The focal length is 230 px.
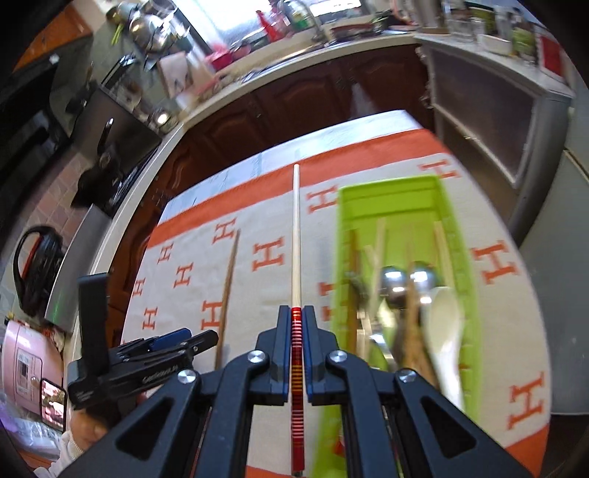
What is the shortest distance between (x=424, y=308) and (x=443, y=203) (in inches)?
4.52

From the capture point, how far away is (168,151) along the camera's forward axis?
2.300 ft

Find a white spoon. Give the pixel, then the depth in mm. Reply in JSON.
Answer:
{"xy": [447, 324], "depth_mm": 143}

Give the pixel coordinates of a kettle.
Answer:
(37, 272)

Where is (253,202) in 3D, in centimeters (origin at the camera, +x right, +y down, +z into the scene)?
(-7.2, -8.7, 37.5)

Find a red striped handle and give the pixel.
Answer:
[295, 235]

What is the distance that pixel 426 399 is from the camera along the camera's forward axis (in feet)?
0.167

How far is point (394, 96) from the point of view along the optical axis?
2.379 feet

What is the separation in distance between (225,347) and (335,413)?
160 millimetres

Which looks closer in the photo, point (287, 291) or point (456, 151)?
point (287, 291)

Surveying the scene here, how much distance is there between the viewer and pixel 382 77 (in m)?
0.657

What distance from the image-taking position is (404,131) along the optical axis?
31.8cm

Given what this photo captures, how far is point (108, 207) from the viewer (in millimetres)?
544

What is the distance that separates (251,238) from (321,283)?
0.139 m

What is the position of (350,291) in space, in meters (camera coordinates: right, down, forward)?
(0.049, 0.035, 0.197)

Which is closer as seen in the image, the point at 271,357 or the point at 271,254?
the point at 271,357

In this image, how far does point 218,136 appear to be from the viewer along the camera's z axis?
0.884 m

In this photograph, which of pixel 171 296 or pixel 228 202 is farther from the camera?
pixel 228 202

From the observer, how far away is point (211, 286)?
31.2 cm

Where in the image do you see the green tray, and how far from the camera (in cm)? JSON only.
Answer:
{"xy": [423, 202], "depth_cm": 22.5}

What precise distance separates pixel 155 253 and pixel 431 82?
113.4cm
